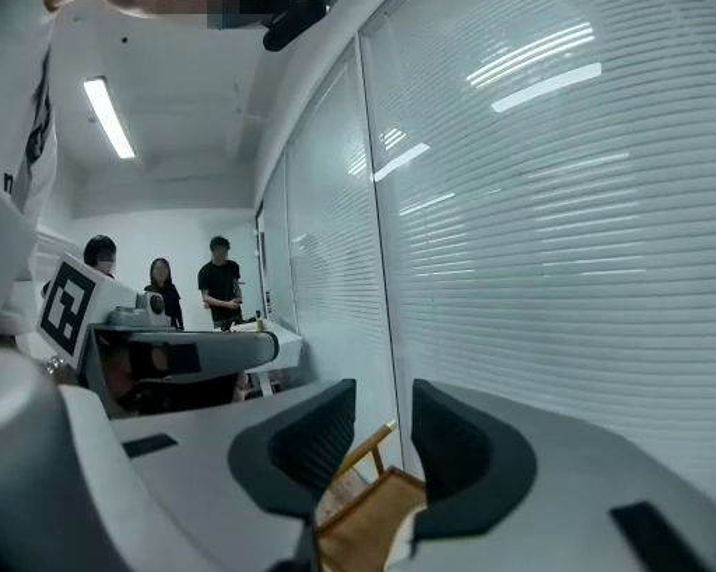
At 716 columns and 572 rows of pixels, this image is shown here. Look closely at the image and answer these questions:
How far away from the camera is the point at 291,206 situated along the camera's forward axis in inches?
59.24

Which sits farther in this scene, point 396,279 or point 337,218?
point 337,218

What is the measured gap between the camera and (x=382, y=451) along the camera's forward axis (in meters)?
0.834

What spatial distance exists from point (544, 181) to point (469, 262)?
0.773ft

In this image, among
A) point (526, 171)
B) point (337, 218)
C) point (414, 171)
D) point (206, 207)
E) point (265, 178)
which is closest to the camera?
point (526, 171)

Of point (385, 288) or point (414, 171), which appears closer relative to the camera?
point (414, 171)

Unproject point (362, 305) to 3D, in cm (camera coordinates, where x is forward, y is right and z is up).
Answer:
(81.7, 1.8, -7.6)

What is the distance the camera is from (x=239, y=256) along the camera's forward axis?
3.150m

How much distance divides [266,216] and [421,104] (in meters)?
2.325

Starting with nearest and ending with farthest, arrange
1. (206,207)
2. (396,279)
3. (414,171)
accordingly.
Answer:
(414,171) → (396,279) → (206,207)

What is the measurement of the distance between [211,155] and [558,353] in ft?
14.773

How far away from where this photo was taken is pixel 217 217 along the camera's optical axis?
2.998 meters

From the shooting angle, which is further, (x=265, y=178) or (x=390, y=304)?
(x=265, y=178)

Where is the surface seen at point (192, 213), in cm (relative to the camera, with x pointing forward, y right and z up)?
(280.5, -259.4, 109.5)

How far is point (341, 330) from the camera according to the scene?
3.257 feet

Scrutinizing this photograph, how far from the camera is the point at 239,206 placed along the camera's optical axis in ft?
10.433

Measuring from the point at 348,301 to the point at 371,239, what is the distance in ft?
0.987

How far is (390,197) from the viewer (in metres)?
0.633

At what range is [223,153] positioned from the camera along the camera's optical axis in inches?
114.97

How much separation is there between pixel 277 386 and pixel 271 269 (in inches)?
53.03

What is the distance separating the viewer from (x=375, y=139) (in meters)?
0.660

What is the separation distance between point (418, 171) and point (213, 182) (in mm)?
3788

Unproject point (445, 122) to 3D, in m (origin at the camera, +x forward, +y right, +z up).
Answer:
(0.433, 0.216, 0.427)
